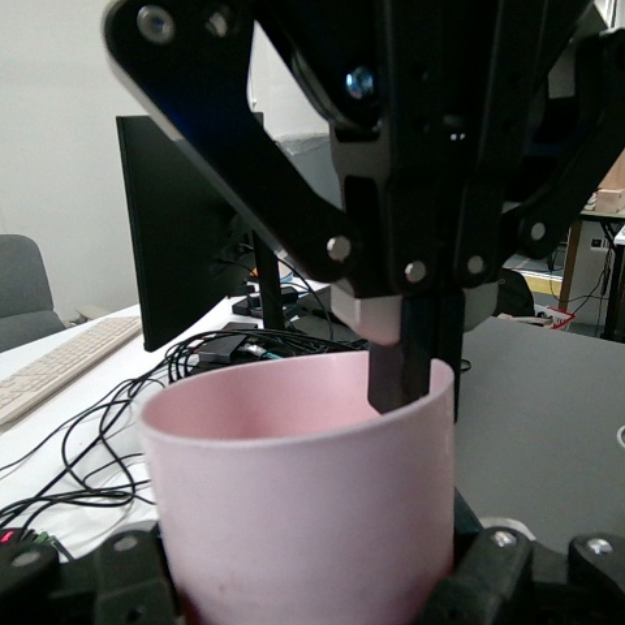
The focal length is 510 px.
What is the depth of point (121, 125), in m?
0.612
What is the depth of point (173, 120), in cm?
8.9
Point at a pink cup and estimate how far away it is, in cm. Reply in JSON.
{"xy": [305, 503], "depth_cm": 8.0}
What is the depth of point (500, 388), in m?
0.899
